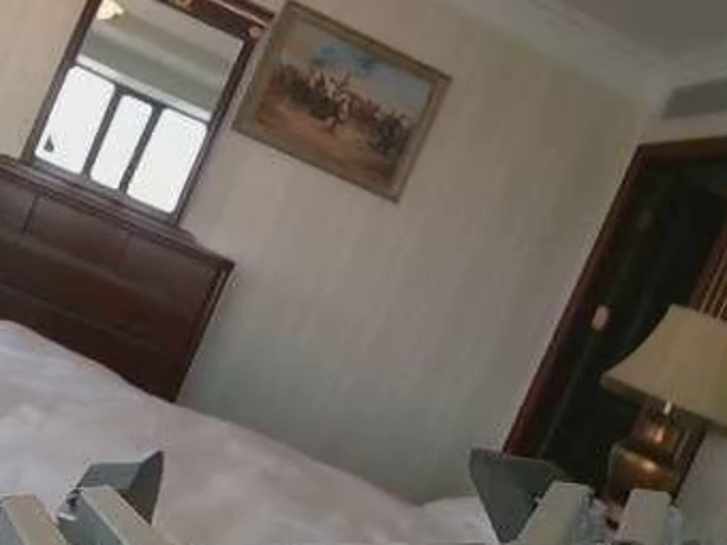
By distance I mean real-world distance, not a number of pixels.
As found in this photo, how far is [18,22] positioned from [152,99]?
62.2cm

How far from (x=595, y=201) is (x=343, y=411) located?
4.994ft

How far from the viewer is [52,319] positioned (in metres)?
2.999

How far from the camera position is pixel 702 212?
143.60 inches

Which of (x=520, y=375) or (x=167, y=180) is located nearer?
(x=167, y=180)

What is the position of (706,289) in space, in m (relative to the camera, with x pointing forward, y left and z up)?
(3.172, -1.225, -0.061)

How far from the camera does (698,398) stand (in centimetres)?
259.1

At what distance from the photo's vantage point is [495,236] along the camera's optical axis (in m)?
3.937

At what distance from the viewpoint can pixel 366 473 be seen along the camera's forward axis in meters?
3.869

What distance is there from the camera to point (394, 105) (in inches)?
147.97

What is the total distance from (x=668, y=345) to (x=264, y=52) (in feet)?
6.547

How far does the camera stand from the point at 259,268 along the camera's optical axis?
366.7 cm

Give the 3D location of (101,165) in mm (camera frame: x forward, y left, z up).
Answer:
(3435, 1093, 448)

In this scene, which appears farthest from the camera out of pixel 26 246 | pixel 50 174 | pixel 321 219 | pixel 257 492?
pixel 321 219

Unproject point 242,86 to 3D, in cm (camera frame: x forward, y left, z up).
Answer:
(357.5, 51.8, 79.4)

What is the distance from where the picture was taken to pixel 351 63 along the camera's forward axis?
3.689 m

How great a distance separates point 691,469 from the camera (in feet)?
9.450

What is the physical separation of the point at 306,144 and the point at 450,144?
25.76 inches

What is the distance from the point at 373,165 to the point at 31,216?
4.929ft

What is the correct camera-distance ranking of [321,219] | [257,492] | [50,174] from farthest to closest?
[321,219]
[50,174]
[257,492]

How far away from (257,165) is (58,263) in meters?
1.012

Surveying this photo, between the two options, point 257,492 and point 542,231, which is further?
point 542,231

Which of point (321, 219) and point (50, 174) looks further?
point (321, 219)
